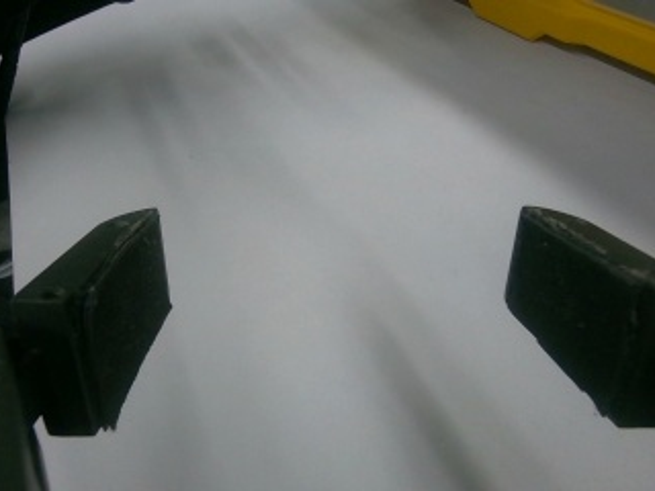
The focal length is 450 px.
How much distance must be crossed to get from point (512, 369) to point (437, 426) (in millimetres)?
33

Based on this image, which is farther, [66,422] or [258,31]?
[258,31]

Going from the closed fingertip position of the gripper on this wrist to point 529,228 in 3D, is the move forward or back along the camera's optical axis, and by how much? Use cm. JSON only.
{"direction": "back", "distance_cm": 1.7}

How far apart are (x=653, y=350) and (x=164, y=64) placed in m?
0.38

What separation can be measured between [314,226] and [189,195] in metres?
0.08

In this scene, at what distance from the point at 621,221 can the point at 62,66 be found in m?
0.44

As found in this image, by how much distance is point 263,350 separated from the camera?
0.586ft

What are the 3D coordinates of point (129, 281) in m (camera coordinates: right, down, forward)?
(-0.037, 0.007, 0.082)

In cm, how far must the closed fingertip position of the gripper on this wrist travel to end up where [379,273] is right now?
8.1

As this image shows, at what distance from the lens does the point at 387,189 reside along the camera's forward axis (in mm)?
220

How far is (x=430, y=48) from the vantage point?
11.44 inches

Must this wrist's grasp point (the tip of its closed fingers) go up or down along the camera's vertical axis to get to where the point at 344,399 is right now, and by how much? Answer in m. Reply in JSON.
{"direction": "down", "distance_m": 0.047}

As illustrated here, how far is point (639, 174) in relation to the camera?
196mm

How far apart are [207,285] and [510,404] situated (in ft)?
0.44

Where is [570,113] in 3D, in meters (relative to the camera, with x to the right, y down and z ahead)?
(0.121, -0.066, 0.228)

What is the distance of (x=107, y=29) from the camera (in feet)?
1.38

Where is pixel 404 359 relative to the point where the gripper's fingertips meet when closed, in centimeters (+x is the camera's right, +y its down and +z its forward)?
(2.5, 3.3, 5.2)

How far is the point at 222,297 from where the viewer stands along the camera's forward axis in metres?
0.20

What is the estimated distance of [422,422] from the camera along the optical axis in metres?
0.15

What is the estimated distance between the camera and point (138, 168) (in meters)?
0.28

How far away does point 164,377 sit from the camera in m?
0.18

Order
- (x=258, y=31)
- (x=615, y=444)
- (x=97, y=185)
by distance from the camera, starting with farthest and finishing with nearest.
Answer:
(x=258, y=31)
(x=97, y=185)
(x=615, y=444)

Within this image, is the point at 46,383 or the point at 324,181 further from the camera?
the point at 324,181

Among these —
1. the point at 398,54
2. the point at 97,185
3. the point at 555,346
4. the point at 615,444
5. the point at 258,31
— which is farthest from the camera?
the point at 258,31

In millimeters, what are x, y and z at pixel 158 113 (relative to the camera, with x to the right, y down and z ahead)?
(-120, -94, 310)

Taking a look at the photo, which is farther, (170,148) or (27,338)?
(170,148)

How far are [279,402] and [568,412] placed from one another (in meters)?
0.10
